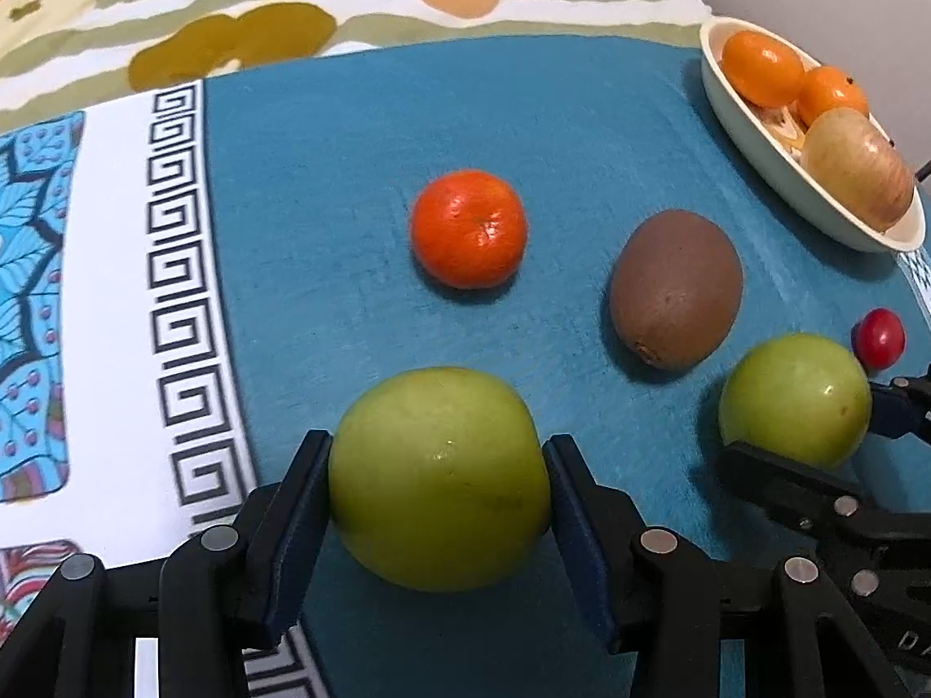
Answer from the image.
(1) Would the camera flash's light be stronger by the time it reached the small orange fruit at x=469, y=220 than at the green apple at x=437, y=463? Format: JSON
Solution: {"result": "no"}
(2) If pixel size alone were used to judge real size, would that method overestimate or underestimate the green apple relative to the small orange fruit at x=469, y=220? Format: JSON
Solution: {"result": "overestimate"}
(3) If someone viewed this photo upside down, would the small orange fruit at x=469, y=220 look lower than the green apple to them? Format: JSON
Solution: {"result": "yes"}
